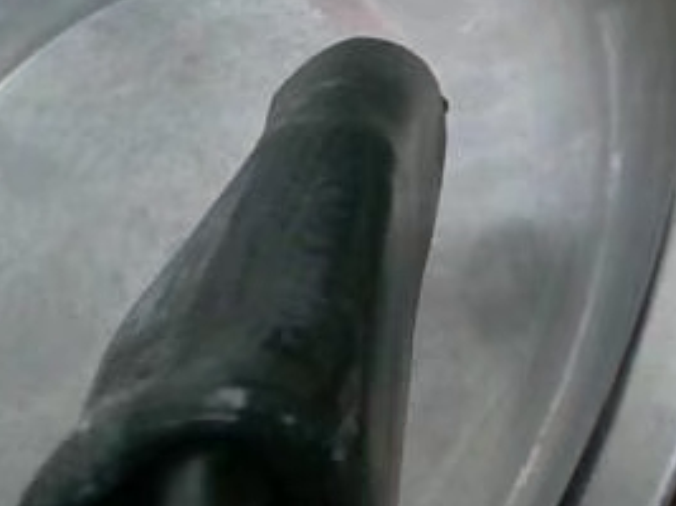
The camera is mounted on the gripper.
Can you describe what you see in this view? A dark, rounded, elongated object reaches up from the bottom of the view. Behind it is a pale grey, metallic-looking surface with a curved rim on the right. The picture is rather blurry.
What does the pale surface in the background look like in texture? Mottled, dull and metallic-looking
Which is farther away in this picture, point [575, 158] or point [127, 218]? point [127, 218]
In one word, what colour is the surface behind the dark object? Grey
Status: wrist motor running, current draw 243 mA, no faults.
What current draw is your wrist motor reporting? 243 mA
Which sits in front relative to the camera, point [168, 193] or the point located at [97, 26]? point [168, 193]
